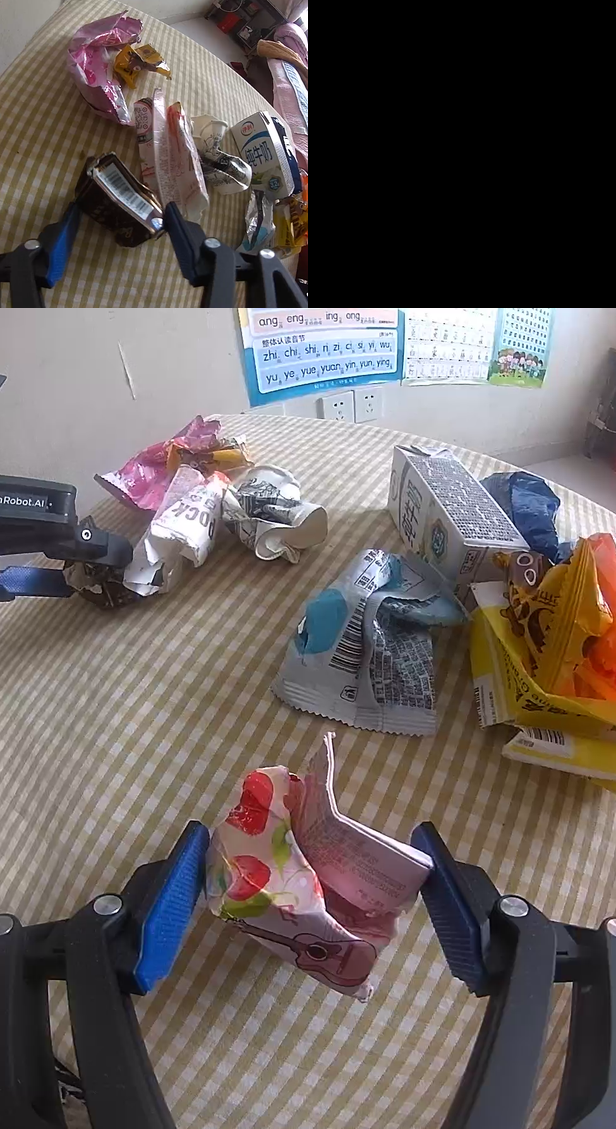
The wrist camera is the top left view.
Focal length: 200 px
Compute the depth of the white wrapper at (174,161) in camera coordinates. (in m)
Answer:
~0.146 metres.
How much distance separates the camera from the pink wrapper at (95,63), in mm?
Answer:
~154 millimetres.
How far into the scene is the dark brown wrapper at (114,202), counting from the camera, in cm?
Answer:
~9.7 centimetres.
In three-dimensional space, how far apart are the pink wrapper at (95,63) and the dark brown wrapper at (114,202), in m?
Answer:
~0.124 metres.
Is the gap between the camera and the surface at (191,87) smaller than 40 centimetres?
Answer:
Yep.
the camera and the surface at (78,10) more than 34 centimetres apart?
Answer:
Nope.
